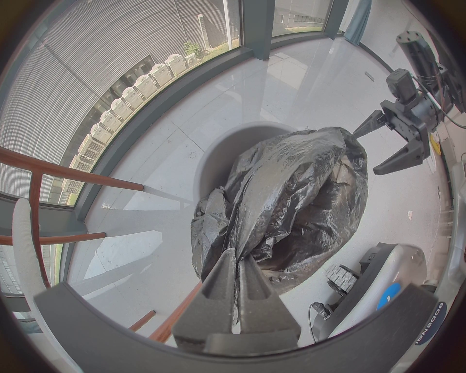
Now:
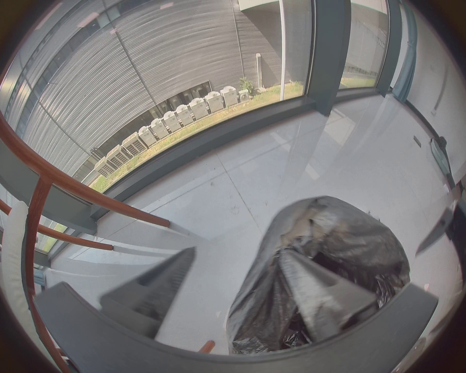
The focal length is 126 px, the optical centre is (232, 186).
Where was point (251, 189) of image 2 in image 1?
[202, 134]
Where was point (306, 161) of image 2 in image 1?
[247, 100]
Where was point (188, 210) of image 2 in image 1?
[155, 169]
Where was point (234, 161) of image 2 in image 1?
[184, 117]
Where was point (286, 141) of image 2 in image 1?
[228, 88]
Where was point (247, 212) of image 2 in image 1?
[203, 153]
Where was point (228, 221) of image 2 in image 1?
[189, 165]
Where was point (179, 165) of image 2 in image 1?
[137, 137]
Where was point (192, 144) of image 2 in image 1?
[143, 114]
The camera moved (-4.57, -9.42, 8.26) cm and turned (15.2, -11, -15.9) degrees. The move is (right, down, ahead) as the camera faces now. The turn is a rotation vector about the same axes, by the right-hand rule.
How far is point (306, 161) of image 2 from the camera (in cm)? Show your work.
In image 1: (247, 100)
Lens distortion: too large to triangulate
Depth by eye ≈ 45.0 cm
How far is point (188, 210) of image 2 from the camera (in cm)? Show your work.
In image 1: (155, 169)
Lens distortion: too large to triangulate
Depth by eye ≈ 43.4 cm
